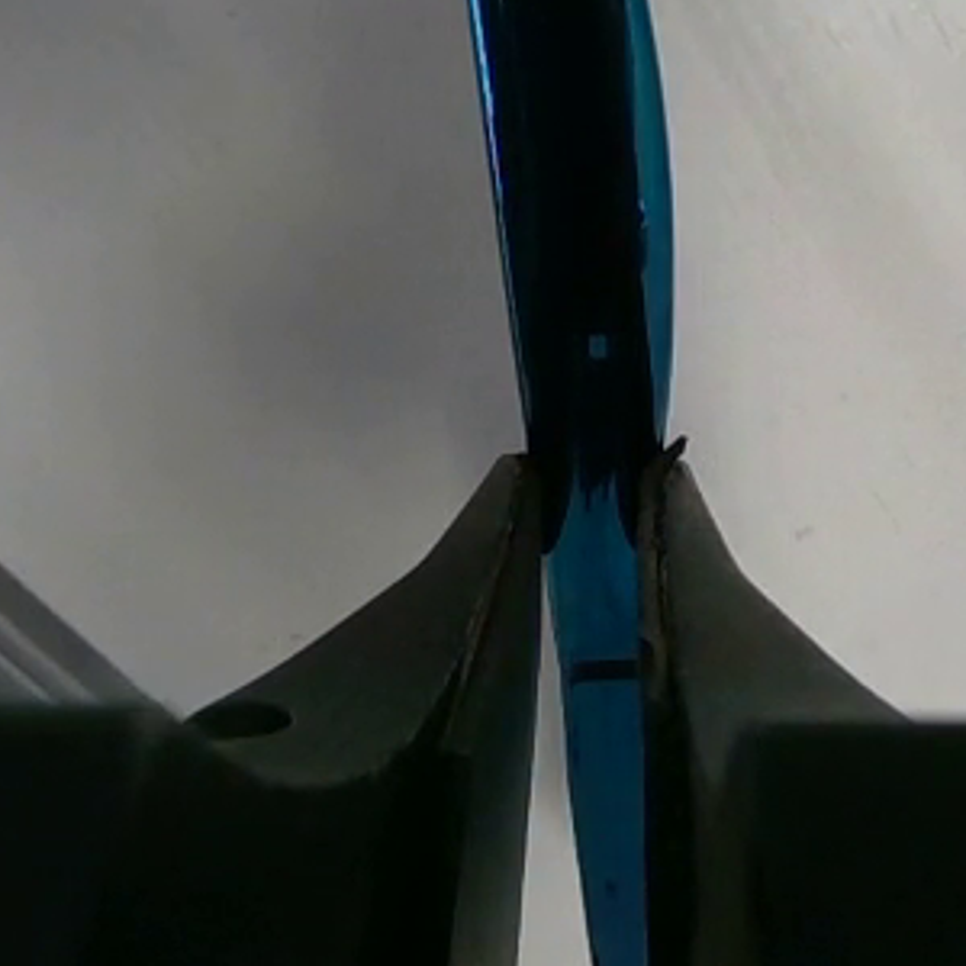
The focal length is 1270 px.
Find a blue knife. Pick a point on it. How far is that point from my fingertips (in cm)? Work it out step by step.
Where the fingertips would meet: pixel (597, 485), depth: about 14.9 cm
Blue knife: pixel (558, 101), depth: about 11.2 cm
Ahead = object depth - fingertip depth = 11.2 - 14.9 = -3.7 cm
Right of the fingertips: about -0.2 cm
Down from the fingertips: about -3.8 cm
Total distance = sqrt(ahead^2 + right^2 + down^2) = sqrt((-3.7)^2 + (-0.2)^2 + (-3.8)^2) = 5.3 cm
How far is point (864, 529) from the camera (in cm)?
23.5
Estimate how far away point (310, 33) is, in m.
0.190
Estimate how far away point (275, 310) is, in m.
0.214
